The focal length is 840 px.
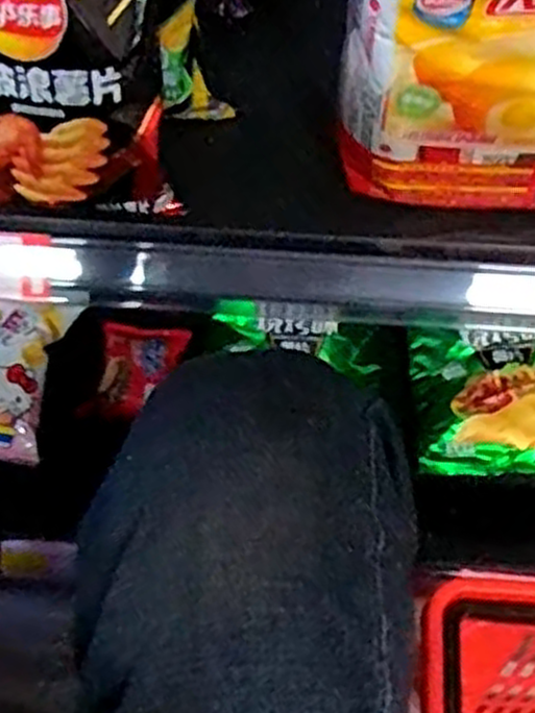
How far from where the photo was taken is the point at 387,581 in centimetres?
35.1

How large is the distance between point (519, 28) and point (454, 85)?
0.139ft

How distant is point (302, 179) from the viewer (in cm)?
68.6

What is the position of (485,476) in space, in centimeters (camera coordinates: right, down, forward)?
(19.7, 10.8, 75.3)

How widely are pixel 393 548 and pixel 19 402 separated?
1.601 ft

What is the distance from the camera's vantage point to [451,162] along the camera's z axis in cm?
45.1

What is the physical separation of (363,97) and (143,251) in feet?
0.50

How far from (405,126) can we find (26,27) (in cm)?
19.1

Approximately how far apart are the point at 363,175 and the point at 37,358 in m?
0.41

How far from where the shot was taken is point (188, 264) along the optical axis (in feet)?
1.62

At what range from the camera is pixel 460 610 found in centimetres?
53.4

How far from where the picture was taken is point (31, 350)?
0.77m

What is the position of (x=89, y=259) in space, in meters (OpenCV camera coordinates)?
(-0.104, -0.057, 0.490)

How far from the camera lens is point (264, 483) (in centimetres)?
33.7

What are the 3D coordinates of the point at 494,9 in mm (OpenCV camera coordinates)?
(98, -150, 360)

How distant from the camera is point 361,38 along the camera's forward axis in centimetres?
40.1

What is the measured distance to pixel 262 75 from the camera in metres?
0.63
